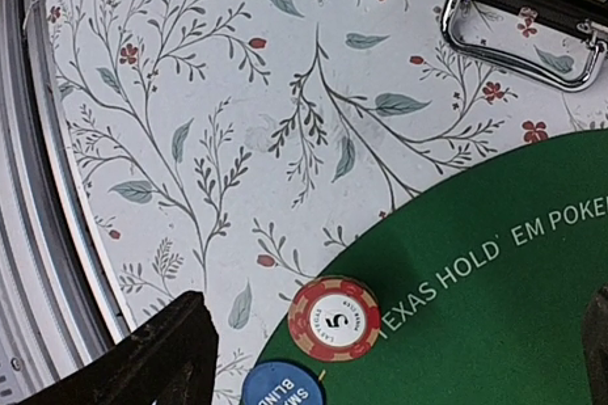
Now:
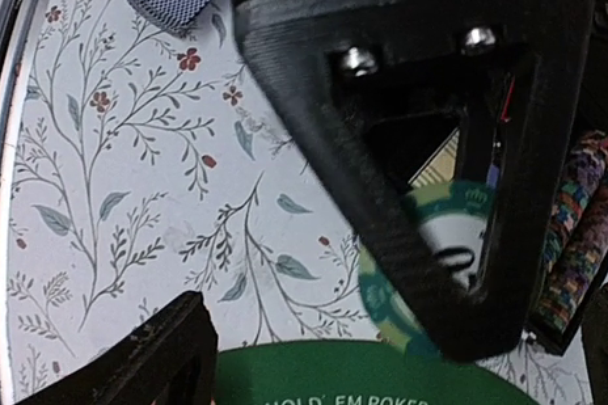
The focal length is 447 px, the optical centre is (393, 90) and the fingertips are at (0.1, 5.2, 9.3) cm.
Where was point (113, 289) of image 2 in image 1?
[219, 227]
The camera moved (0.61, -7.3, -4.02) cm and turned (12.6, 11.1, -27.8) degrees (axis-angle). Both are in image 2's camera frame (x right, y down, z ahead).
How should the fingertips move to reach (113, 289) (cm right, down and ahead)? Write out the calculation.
In image 1: (219, 227)
Lens distortion: too large to triangulate
Depth by eye ≈ 23.6 cm
Right of the camera ≈ -18.6 cm
Down from the camera ≈ 13.2 cm
From the fingertips = (right, down, depth) - fingertips = (-18.6, 13.2, 23.6) - (0.1, 5.2, 9.3) = (-18.7, 8.0, 14.3) cm
Between the fingers? no
